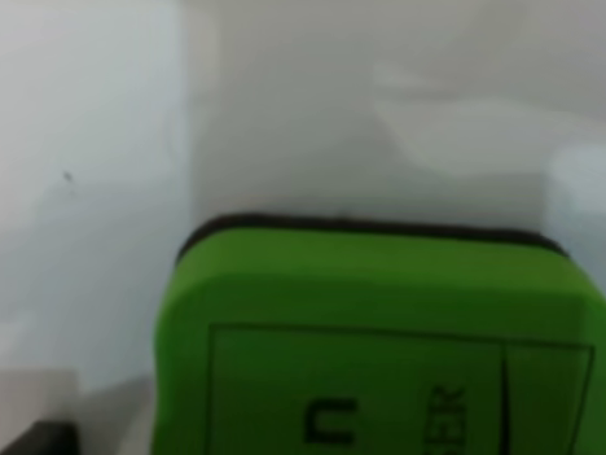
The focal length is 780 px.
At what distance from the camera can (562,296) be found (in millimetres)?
89

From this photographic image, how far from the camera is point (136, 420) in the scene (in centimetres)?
11.6

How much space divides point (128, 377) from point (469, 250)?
5.3 centimetres

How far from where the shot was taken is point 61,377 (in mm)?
114

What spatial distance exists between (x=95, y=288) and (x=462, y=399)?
0.173 feet

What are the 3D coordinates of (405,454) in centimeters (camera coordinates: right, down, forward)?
(1.3, 2.8, 9.4)

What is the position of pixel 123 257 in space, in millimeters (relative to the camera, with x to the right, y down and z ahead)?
(-25, 4, 108)

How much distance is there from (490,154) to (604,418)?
0.118ft

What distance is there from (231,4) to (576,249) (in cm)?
5.7

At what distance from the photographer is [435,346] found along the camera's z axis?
0.296 feet

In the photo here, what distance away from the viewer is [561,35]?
0.101 meters

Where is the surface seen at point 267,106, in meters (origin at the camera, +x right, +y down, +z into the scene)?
(-0.005, -0.016, 0.102)

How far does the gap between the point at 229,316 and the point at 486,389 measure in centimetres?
3.1

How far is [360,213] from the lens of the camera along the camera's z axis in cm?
10.8

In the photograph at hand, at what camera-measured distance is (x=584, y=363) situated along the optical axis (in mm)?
91

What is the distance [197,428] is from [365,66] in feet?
0.163

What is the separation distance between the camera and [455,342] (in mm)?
90

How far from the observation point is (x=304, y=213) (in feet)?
0.352

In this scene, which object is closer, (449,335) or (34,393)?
(449,335)
